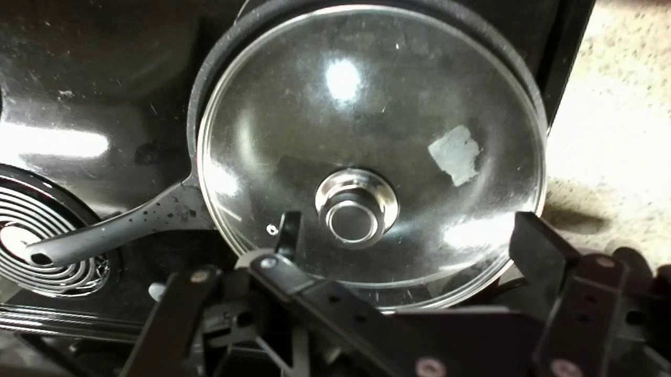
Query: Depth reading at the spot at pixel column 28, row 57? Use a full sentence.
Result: Looking through the camera, the spot at pixel column 28, row 57 is about 0.361 m away.
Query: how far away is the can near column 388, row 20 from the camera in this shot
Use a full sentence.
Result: I don't see a can.
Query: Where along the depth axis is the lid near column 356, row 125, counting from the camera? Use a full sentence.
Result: From the viewpoint of this photo, the lid near column 356, row 125 is 0.265 m away.
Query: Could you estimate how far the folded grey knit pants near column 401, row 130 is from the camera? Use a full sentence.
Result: I'd need a view that shows the folded grey knit pants, and this one doesn't.
